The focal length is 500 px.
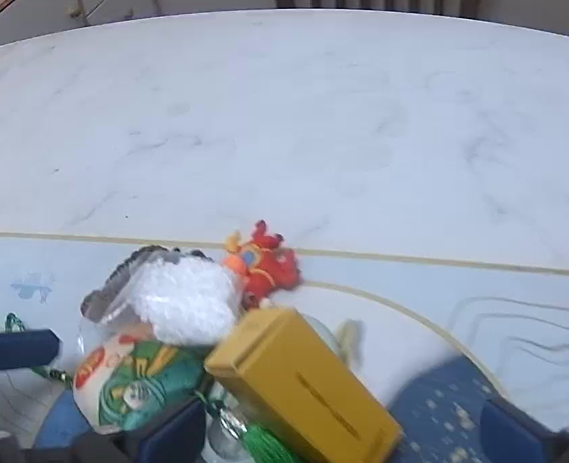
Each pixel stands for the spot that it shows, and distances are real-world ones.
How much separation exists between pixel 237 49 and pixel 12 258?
0.872 feet

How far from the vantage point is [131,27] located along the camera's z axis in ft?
1.713

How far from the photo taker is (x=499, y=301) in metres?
0.242

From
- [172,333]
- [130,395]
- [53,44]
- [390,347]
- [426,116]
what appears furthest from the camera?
[53,44]

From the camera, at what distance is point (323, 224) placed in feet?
0.959

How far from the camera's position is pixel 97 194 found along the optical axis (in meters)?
0.340

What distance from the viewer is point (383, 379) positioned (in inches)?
8.83

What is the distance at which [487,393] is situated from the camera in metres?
0.211

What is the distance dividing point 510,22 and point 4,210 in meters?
1.134

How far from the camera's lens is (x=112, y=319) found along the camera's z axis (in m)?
0.230

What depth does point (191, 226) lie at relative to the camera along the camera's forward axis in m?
0.305

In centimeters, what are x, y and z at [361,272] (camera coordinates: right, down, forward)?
(4.1, 2.2, 26.6)

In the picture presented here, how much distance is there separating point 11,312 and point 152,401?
14.8 centimetres

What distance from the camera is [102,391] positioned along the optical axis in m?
0.190

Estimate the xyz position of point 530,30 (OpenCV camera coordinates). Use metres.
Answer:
(0.232, -0.204, 0.426)

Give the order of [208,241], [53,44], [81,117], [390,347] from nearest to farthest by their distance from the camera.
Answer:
[390,347] → [208,241] → [81,117] → [53,44]

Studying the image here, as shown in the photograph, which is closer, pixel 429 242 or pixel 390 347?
pixel 390 347

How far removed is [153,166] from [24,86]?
0.852 feet

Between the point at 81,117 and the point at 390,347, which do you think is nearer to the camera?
the point at 390,347

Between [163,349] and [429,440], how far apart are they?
0.398 ft

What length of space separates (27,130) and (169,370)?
1.084 ft

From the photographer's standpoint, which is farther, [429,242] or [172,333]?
[429,242]

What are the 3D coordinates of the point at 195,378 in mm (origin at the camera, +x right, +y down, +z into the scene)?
(-38, 60, 203)
